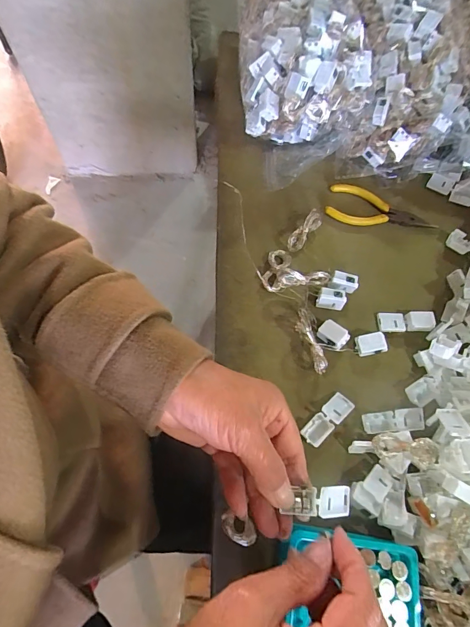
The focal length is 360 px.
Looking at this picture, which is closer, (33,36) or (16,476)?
(16,476)

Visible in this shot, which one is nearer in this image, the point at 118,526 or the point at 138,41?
the point at 118,526

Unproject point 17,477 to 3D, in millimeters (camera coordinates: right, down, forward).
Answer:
(-111, 84, 186)

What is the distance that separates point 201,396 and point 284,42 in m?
0.370

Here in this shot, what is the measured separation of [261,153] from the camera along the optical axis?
43.9 centimetres

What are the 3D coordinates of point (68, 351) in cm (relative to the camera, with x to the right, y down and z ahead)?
(-11.5, 2.6, 25.1)

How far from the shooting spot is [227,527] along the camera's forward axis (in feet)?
0.888

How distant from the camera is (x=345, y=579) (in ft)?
0.640

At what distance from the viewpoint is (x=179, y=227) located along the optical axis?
1.214 meters

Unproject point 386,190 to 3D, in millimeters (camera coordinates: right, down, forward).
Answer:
(179, -145, 429)

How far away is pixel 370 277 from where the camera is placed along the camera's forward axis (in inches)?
15.21

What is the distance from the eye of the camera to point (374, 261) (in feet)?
1.294

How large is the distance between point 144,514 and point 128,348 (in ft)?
0.803

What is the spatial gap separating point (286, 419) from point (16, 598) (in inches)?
7.09

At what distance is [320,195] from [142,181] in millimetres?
976

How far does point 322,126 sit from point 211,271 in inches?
32.65

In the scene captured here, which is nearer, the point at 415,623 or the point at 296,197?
the point at 415,623

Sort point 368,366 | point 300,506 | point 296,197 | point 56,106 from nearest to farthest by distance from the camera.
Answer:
1. point 300,506
2. point 368,366
3. point 296,197
4. point 56,106

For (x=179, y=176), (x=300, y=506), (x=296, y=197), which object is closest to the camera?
(x=300, y=506)

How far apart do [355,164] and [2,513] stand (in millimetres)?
434

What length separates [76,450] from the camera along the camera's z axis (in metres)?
0.334

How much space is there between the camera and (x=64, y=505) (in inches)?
12.29

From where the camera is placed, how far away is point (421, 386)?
0.340 metres
